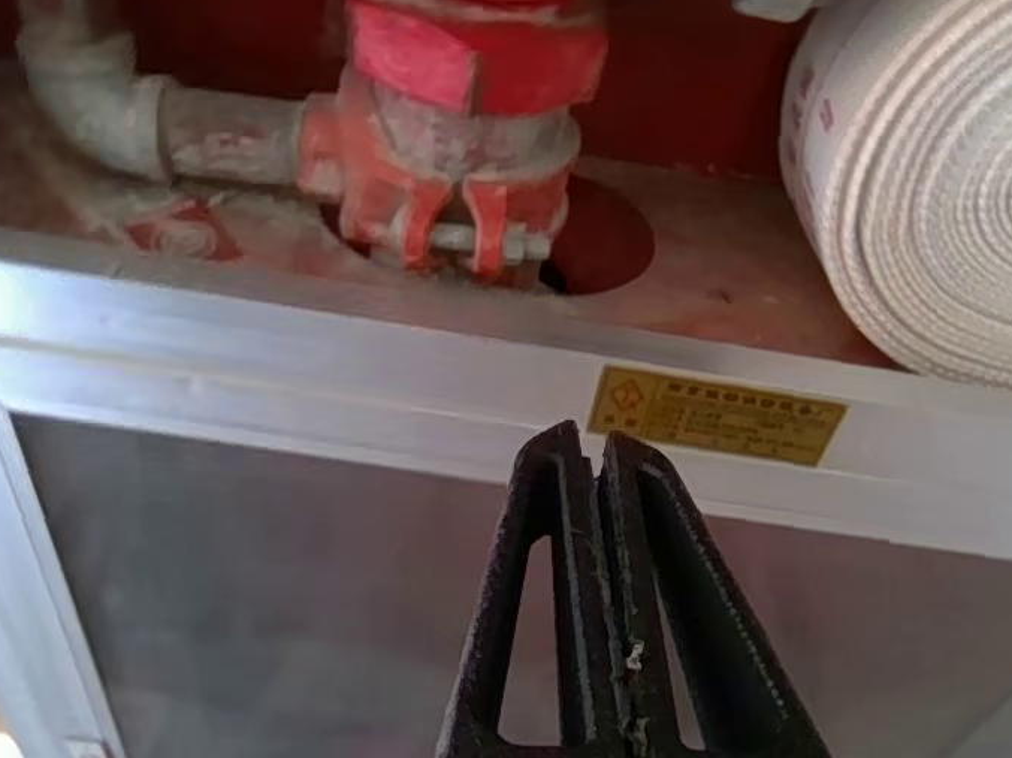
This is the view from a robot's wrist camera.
- Checking: how far is the small brass plate from my camera right now? Roughly is fine.
- 37 cm.
- If you measured the small brass plate with a tape, what would you get along its longest side? Roughly is fine.
- 10 cm.
- So how far away from us is the valve in this picture? Roughly is fine.
- 33 cm.
